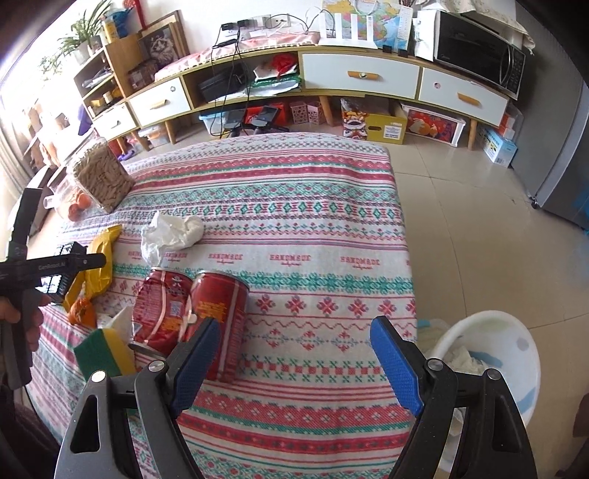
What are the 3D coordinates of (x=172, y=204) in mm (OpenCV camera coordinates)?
(-181, -80, 290)

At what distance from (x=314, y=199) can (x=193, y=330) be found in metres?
0.193

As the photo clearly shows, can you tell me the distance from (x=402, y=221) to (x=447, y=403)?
23.3cm

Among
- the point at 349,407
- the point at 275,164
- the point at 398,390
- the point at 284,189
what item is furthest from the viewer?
the point at 275,164

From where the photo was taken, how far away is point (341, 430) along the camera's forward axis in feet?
0.473

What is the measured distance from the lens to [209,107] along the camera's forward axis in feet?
2.749

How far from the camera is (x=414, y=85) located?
62.7 centimetres

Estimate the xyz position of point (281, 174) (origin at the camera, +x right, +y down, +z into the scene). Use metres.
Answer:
(-0.020, -0.114, 0.290)

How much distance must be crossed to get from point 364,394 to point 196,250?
22.7 cm

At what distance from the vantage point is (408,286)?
0.670 feet

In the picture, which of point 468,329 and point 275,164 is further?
point 275,164

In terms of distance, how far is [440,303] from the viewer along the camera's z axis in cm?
49.2

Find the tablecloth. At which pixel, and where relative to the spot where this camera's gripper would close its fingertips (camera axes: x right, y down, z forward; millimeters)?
[313,228], offset (17, -70, 110)

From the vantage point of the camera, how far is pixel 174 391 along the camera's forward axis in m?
0.060

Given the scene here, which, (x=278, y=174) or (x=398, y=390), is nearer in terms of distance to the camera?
(x=398, y=390)

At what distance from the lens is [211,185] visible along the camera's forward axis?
0.298 meters

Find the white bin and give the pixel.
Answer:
[515, 353]

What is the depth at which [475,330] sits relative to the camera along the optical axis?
19.3 centimetres

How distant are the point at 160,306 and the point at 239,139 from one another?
0.312 meters
